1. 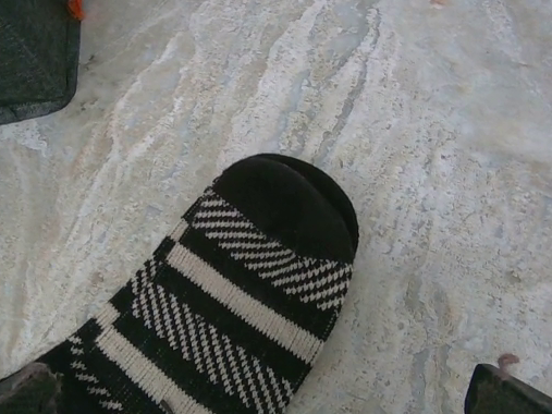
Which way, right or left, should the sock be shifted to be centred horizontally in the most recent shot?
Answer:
right
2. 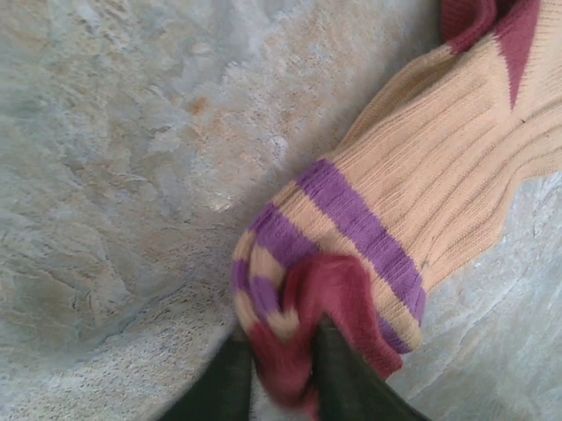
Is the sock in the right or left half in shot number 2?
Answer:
right
